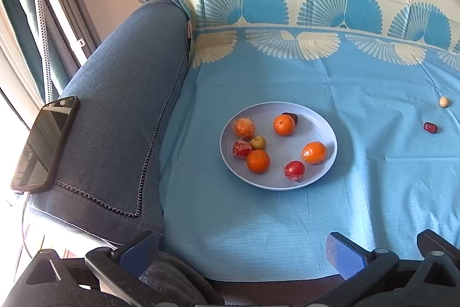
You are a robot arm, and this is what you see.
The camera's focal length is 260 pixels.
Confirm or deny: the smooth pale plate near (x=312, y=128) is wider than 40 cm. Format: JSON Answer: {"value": false}
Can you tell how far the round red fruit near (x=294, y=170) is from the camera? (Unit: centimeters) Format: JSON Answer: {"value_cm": 38.7}
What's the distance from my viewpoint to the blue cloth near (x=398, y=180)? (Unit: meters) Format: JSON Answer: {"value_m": 0.385}
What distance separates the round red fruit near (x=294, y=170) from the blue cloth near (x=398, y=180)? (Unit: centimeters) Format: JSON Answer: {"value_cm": 18.8}
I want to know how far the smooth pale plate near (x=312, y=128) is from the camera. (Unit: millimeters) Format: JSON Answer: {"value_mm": 459}
